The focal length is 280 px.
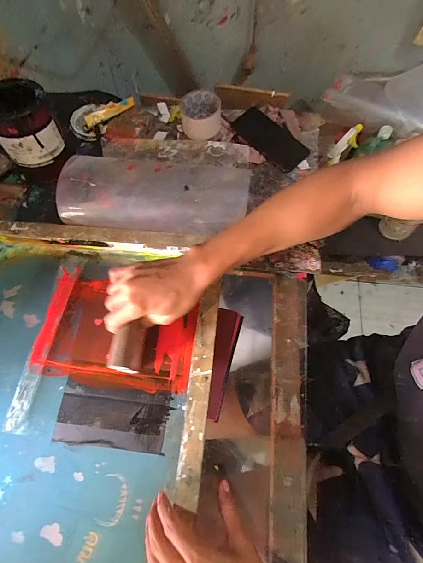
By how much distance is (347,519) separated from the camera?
390 millimetres

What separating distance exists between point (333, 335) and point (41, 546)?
2.564 ft

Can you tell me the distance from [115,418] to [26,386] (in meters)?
0.146

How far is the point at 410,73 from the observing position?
72.1 centimetres

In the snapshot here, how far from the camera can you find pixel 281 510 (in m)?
0.355

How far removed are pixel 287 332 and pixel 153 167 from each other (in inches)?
13.45

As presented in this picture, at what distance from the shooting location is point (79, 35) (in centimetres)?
83.4

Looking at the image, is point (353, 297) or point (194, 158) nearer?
point (194, 158)

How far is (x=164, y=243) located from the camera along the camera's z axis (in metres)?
0.466

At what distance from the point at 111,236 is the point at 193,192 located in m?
0.159

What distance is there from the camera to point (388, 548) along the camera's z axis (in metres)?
0.363

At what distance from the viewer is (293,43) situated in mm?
794

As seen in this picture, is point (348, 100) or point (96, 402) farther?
point (348, 100)

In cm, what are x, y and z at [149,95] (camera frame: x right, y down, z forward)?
(-14.2, -42.3, 65.6)

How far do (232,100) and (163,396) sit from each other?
2.066 ft

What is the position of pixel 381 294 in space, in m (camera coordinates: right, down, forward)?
(0.665, 0.055, 1.121)

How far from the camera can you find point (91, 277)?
1.574ft

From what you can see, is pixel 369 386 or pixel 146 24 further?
pixel 146 24

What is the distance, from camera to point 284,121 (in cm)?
61.8

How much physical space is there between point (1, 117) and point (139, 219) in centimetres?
28.2

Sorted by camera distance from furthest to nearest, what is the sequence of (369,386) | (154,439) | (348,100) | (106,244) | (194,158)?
(348,100) → (194,158) → (106,244) → (369,386) → (154,439)

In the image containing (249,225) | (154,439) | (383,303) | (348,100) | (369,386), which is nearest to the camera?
(249,225)

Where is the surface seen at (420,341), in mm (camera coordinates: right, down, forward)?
(216, 63, 297)
